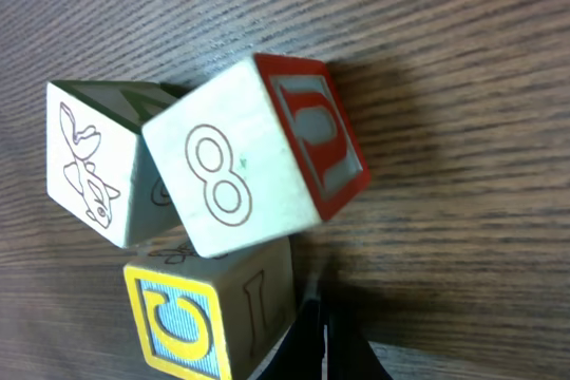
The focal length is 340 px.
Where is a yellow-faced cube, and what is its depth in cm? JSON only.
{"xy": [213, 304], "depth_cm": 7.1}
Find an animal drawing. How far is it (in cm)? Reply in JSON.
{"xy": [98, 193], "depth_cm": 7.7}
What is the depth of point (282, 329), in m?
0.094
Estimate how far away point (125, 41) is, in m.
0.102
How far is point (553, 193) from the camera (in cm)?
6.7
